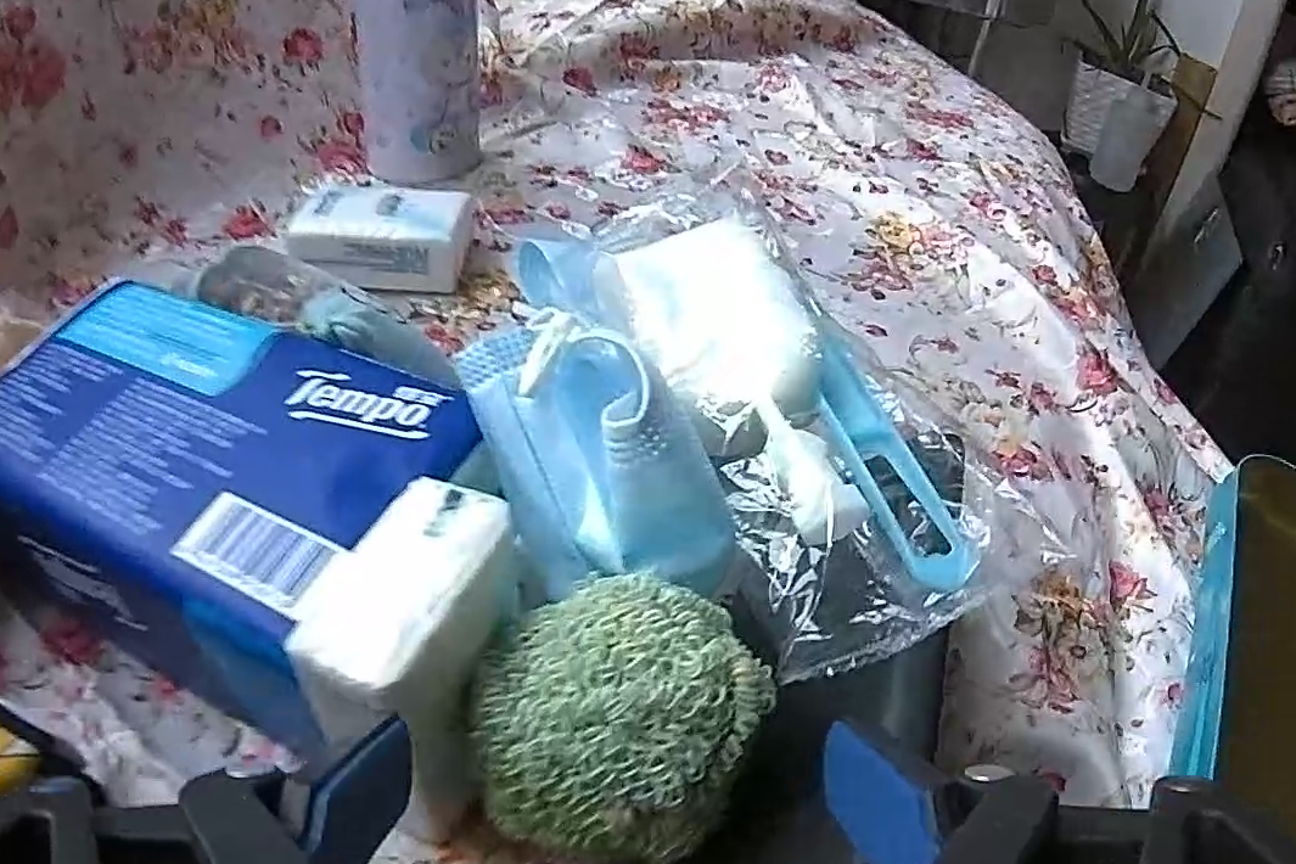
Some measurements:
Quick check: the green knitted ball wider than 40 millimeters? yep
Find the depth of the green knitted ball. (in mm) 162 millimeters
